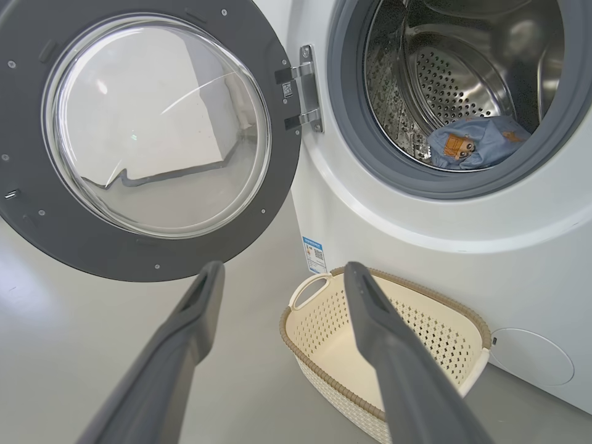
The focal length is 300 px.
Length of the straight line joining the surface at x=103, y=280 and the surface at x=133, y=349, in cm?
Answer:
Roughly 35.6 cm in a straight line.
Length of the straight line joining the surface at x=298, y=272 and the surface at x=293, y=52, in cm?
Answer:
Roughly 50.2 cm in a straight line.
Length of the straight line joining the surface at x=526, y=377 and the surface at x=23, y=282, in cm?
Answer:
Roughly 134.0 cm in a straight line.
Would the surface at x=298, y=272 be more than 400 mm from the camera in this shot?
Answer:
Yes
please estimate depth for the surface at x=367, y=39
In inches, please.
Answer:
17.1 in, roughly.
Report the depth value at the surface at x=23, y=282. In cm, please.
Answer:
I'd say 94.3 cm.
